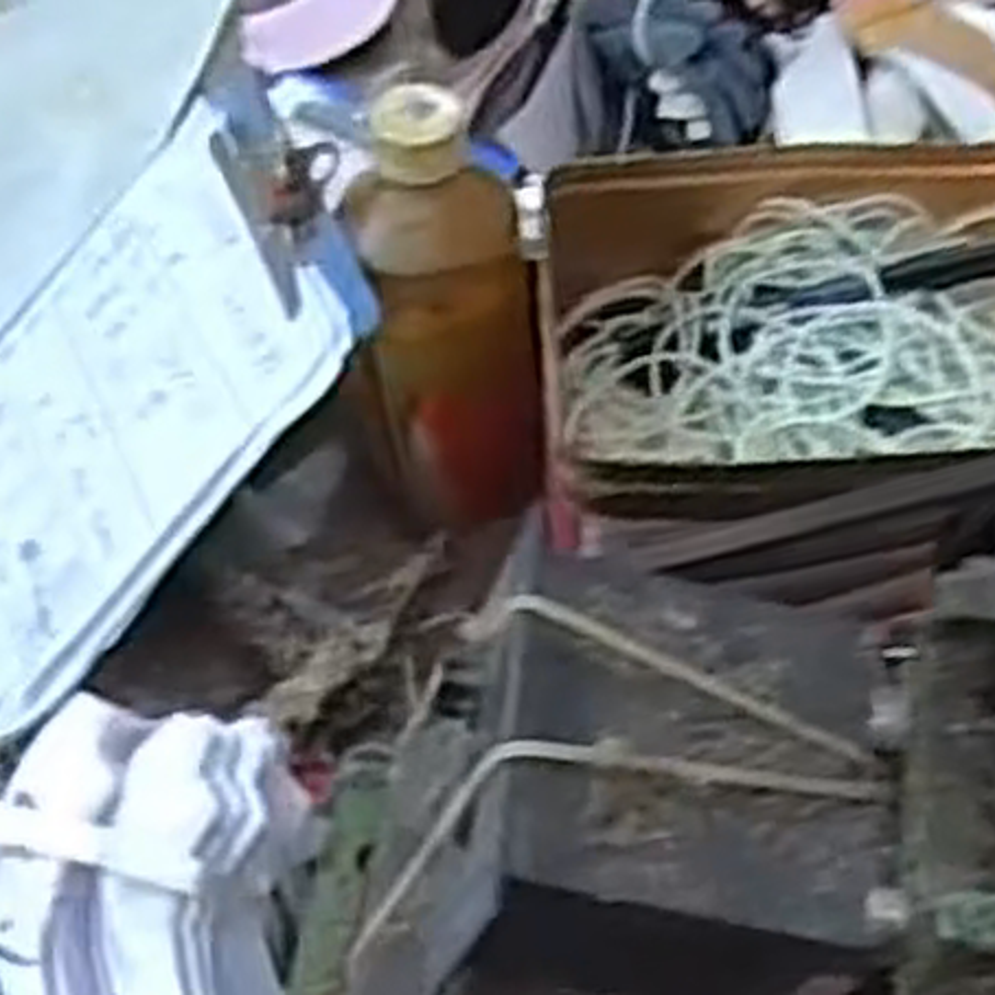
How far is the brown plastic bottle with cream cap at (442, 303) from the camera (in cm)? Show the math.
Endpoints: (408, 82), (479, 524)
True size: about 16.0 cm
Size in pixels = sqrt((479 - 408)^2 + (524 - 82)^2) = 448 px
Focal length: about 1650 px
Distance = focal length * true size / size in pixels = 1650 * 16.0 / 448 = 58.9 cm
